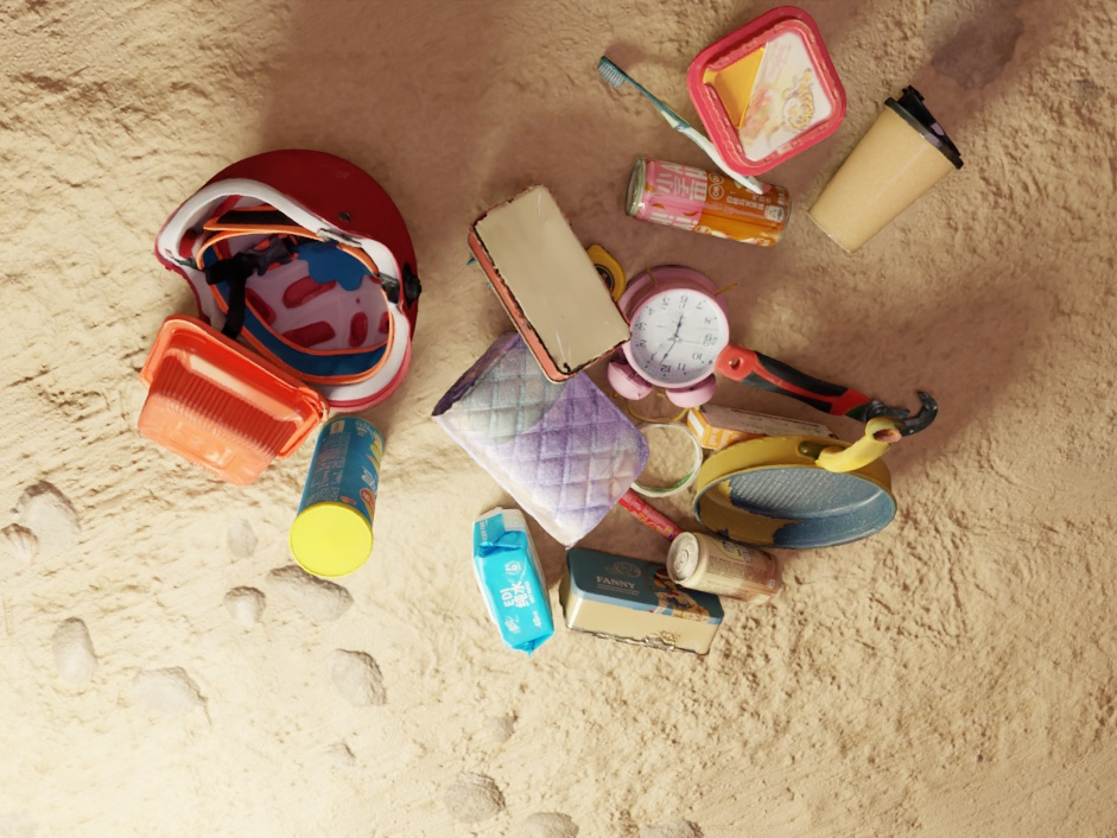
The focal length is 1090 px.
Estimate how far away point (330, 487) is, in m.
0.981
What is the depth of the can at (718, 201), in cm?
102.0
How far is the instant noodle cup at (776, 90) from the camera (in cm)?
95.2
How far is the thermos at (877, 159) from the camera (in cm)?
101.3
